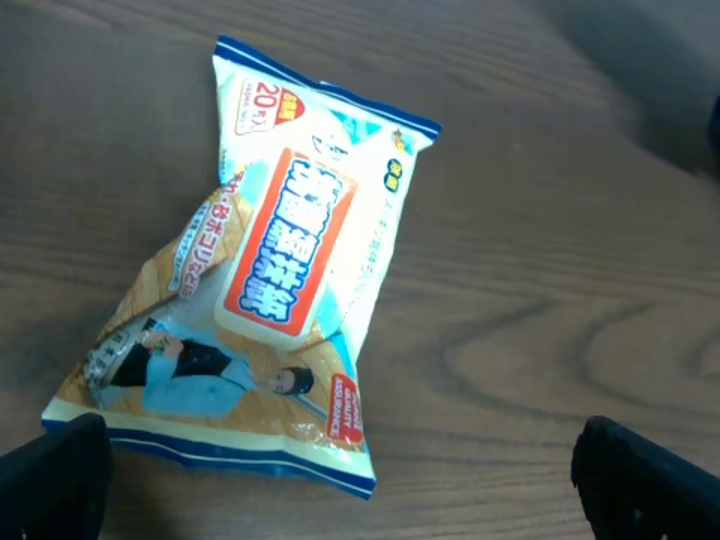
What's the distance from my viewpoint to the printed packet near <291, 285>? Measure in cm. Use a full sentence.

The distance between the lens and the printed packet near <291, 285> is 22.8 centimetres.

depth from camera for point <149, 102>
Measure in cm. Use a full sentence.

Looking through the camera, point <149, 102> is about 28.5 centimetres away.

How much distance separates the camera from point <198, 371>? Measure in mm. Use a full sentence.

The camera sees point <198, 371> at a depth of 201 millimetres.

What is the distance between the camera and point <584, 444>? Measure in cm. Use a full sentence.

Seen from the camera, point <584, 444> lies at a depth of 9.3 centimetres.

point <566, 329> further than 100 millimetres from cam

yes

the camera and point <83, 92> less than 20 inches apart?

yes

